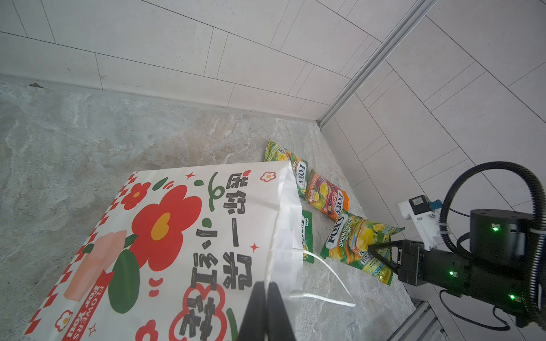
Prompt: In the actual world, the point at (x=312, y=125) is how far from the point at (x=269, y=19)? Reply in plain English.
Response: Looks like 42.9 cm.

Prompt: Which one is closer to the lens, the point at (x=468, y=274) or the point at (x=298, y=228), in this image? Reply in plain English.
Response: The point at (x=298, y=228) is closest.

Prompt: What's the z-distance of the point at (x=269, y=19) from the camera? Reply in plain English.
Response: The point at (x=269, y=19) sits about 47.7 cm away.

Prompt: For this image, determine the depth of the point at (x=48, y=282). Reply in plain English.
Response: 27.3 cm from the camera.

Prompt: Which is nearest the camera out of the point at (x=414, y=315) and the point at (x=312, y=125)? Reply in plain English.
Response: Looks like the point at (x=414, y=315).

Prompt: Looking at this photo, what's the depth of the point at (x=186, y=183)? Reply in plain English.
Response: It's roughly 23.4 cm from the lens.

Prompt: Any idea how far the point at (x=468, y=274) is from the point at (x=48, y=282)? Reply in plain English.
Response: I'd say 62.9 cm.

